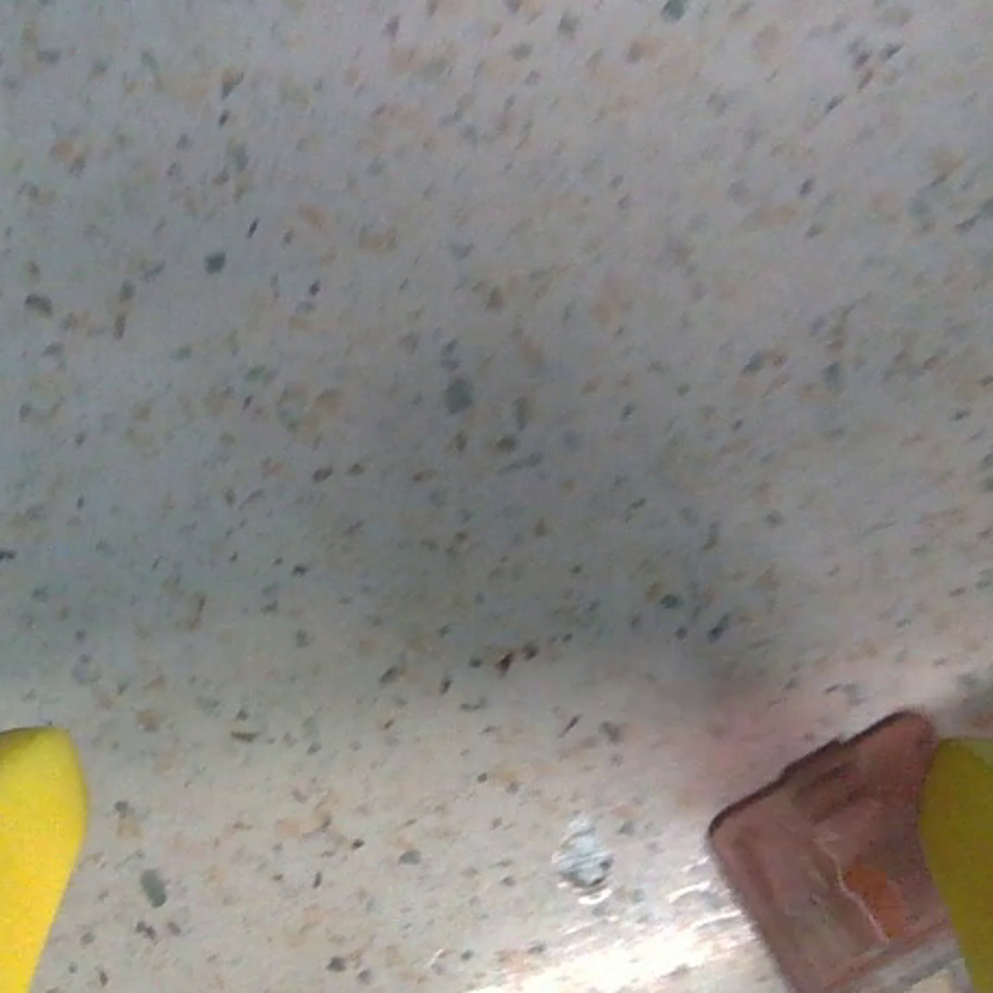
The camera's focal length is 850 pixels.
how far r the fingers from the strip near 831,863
Estimated at 6.6 centimeters.
